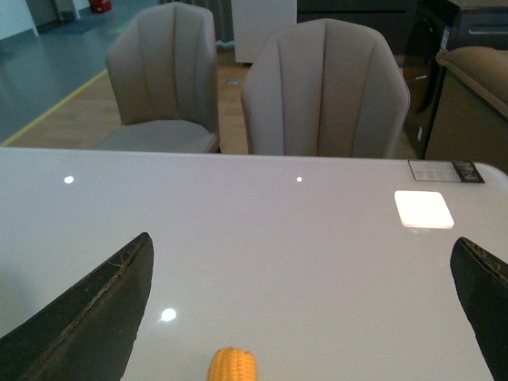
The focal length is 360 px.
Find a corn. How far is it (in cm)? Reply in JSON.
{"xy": [232, 363], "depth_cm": 36.6}
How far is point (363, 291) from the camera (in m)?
0.519
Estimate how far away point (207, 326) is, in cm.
46.7
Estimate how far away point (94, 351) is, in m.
0.072
